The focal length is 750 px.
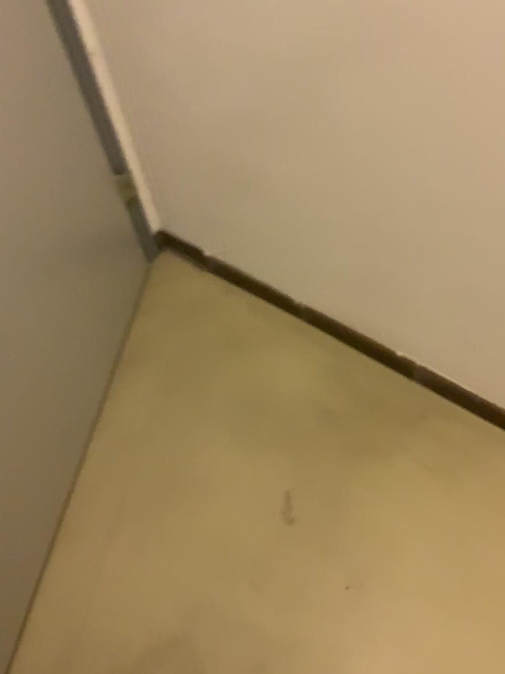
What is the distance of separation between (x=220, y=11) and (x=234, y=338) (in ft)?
2.26

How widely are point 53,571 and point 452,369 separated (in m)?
0.77

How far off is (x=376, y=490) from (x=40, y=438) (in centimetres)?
57

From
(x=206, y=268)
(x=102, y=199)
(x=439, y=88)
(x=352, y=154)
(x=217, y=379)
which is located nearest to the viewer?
(x=439, y=88)

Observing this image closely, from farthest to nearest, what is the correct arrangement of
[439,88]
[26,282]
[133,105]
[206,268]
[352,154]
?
[206,268]
[133,105]
[26,282]
[352,154]
[439,88]

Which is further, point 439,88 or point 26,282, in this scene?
point 26,282

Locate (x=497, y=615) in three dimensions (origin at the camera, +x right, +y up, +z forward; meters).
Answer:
(0.38, -0.43, 1.17)

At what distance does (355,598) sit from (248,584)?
0.18m

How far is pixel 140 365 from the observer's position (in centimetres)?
151

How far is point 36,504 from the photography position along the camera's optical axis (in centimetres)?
125

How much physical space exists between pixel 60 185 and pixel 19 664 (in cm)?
76

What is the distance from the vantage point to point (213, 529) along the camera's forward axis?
4.28 feet

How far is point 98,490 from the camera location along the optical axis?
4.50ft

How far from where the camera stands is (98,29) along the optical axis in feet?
3.89

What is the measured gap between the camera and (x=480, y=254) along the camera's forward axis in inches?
40.4

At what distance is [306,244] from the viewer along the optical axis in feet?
4.23

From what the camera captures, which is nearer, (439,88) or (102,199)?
(439,88)

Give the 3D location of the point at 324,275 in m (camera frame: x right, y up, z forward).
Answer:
(0.13, 0.11, 1.33)

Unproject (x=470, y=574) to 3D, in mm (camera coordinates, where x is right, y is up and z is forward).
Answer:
(351, -381, 1208)

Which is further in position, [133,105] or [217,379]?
[217,379]

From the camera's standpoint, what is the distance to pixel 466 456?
1.32 m

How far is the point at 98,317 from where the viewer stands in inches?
55.6

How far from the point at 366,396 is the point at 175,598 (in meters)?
0.49
